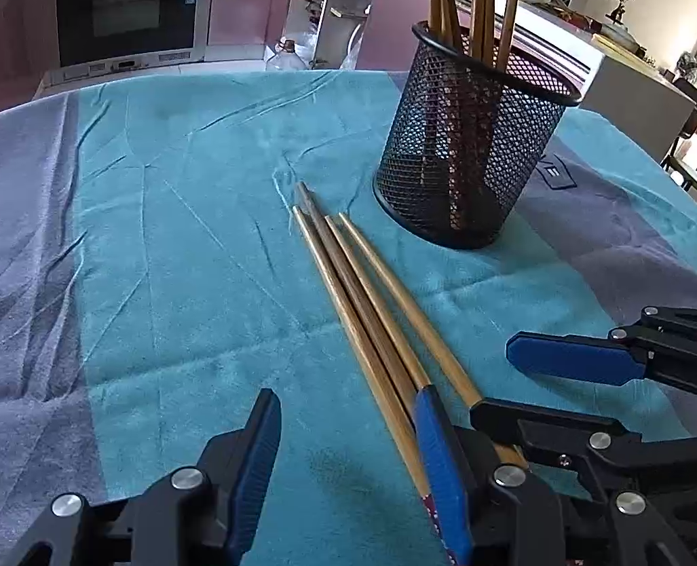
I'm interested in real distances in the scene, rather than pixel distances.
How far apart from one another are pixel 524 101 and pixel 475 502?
6.02 inches

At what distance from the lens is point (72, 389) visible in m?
0.12

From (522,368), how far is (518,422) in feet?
0.15

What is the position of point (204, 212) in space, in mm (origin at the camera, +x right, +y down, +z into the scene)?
(-70, -35, 192)

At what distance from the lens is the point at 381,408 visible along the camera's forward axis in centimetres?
14.5

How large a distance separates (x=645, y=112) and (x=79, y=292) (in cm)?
107.0

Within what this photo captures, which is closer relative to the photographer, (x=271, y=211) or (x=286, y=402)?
(x=286, y=402)

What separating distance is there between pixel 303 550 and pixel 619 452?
98 mm

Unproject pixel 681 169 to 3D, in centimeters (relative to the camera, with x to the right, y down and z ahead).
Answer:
(171.8, -60.0, 159.1)

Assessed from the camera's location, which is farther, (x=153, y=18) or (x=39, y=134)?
(x=153, y=18)

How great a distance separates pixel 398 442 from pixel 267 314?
0.230 ft

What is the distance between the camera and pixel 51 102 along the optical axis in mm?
215

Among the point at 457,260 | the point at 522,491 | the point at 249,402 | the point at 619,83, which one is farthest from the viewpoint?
the point at 619,83

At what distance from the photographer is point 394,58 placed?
113.8cm

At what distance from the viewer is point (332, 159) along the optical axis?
244 mm

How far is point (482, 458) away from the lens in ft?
0.28

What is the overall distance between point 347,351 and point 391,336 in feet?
0.06

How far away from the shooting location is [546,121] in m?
0.16

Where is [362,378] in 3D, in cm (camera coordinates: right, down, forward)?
(0.5, 3.5, 15.3)

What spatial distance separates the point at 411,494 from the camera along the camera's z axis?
0.13 meters

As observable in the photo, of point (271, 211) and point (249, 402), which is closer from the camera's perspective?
point (249, 402)

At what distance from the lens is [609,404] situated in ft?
0.55

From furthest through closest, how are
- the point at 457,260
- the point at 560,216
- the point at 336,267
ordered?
the point at 560,216, the point at 457,260, the point at 336,267
